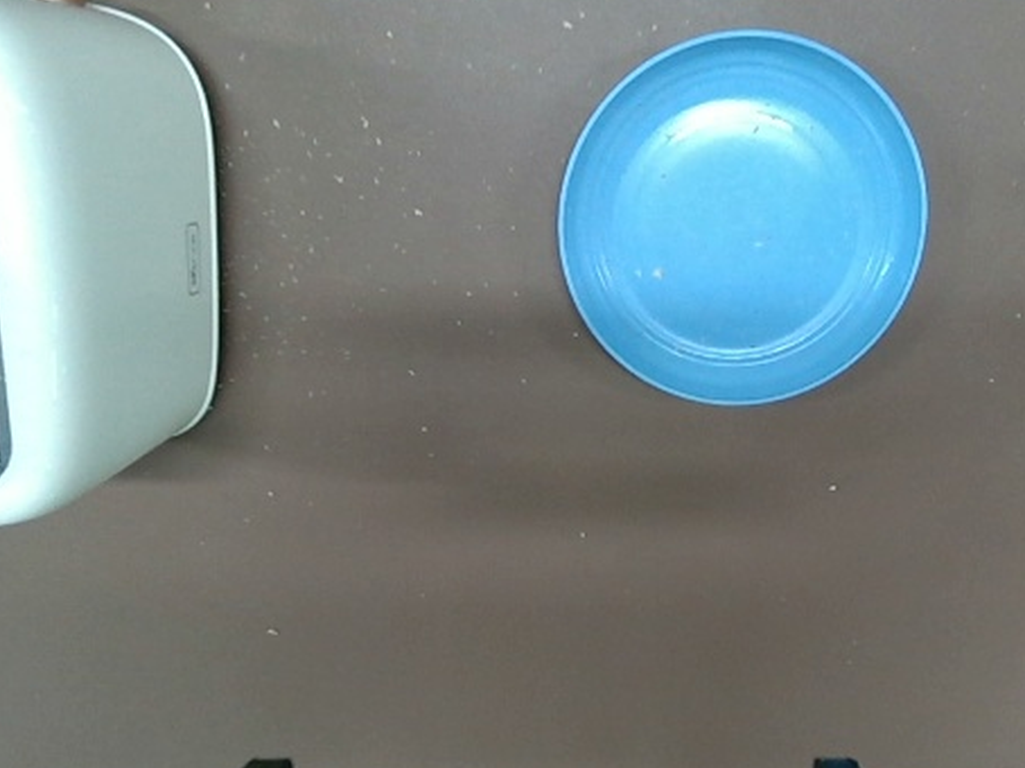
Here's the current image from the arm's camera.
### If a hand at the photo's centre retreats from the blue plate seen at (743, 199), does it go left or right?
left

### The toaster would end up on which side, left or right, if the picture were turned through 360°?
left

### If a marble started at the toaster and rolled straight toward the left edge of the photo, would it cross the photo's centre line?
no

